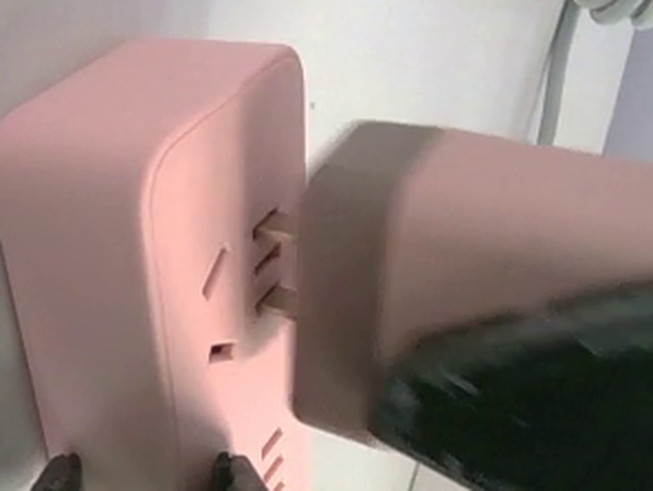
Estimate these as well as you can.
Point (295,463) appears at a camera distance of 172 millimetres.
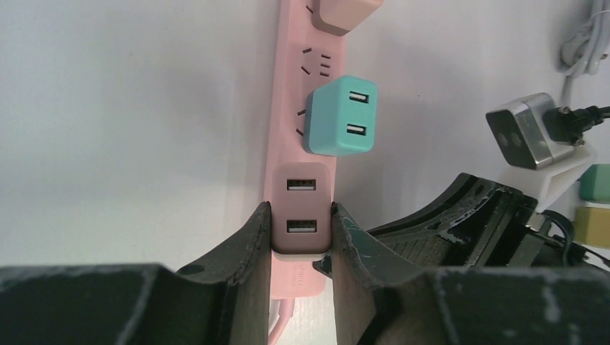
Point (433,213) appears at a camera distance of 198 millimetres.
